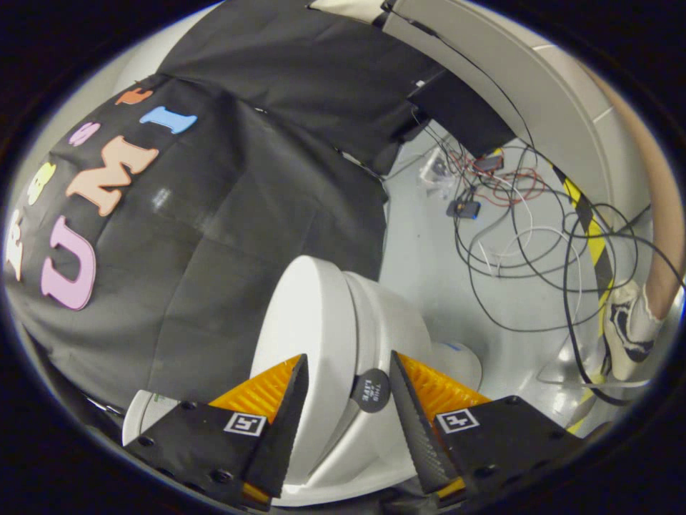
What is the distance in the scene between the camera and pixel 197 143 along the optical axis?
2.334 feet

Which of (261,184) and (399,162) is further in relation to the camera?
(399,162)

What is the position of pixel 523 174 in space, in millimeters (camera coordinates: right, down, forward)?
(472, -262, 443)

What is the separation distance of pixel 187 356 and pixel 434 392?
723 mm

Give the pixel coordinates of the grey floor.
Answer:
(425, 250)

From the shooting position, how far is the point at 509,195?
1.554 ft

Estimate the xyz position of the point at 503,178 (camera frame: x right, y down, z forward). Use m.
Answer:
(0.441, -0.259, 0.503)

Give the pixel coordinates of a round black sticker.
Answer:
(369, 390)

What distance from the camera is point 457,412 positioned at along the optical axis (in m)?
0.06

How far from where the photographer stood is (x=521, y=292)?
0.37 m

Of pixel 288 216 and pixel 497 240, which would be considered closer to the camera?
pixel 497 240

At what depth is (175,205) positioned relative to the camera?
62.9cm

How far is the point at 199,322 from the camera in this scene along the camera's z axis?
58.6 cm

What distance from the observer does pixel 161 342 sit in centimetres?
49.4

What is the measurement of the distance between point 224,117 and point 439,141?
3.368 feet

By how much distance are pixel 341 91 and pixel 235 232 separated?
3.098 feet

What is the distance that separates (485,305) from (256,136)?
115.0 centimetres

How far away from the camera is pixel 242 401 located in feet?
0.26

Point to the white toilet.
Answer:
(389, 322)

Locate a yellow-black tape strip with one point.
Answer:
[593,243]

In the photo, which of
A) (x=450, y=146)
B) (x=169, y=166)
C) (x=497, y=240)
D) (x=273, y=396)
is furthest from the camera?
(x=450, y=146)
